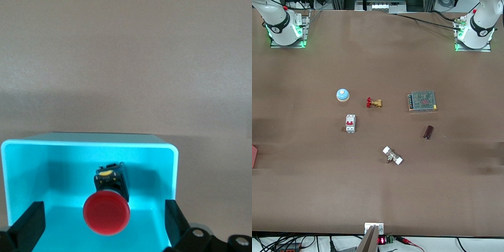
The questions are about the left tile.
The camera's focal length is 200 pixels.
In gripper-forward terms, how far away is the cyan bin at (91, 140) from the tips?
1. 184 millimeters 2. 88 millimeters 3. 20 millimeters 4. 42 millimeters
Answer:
3
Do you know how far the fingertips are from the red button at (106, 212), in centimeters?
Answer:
0.6 centimeters
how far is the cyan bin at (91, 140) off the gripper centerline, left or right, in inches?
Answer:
left: 0.5 inches
